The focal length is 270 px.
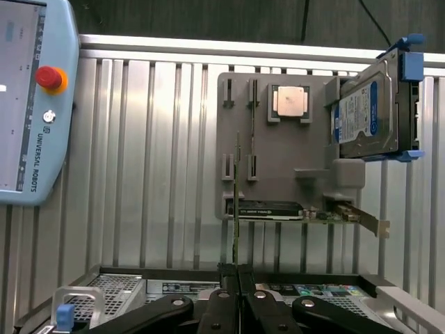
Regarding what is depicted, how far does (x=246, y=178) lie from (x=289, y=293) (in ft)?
0.539

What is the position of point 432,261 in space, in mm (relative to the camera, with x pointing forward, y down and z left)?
(413, 139, -321)

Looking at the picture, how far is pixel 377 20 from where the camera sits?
130.1cm

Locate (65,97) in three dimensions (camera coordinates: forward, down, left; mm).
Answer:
(371, -99, 215)

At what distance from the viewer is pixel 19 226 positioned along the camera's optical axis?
15.55 inches

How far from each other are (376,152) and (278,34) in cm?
116.4

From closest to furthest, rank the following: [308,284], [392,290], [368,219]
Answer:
1. [368,219]
2. [392,290]
3. [308,284]

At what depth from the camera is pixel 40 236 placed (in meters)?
0.395

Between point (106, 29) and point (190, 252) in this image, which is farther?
point (106, 29)

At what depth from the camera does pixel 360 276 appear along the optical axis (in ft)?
1.282

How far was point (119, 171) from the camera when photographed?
40.2 cm

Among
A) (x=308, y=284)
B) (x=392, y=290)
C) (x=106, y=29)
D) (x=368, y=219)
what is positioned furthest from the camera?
(x=106, y=29)

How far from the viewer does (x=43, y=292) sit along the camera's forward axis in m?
0.390

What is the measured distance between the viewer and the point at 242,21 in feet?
4.154

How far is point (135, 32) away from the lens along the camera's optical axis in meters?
1.244

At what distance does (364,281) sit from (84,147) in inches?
17.45

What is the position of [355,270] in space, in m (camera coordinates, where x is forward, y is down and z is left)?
(0.408, 0.150, -0.201)

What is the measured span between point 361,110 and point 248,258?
25.3cm

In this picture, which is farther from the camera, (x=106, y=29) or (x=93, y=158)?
(x=106, y=29)

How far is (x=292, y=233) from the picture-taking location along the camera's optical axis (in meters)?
0.408

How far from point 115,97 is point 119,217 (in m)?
0.177

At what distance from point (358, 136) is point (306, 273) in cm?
20.9
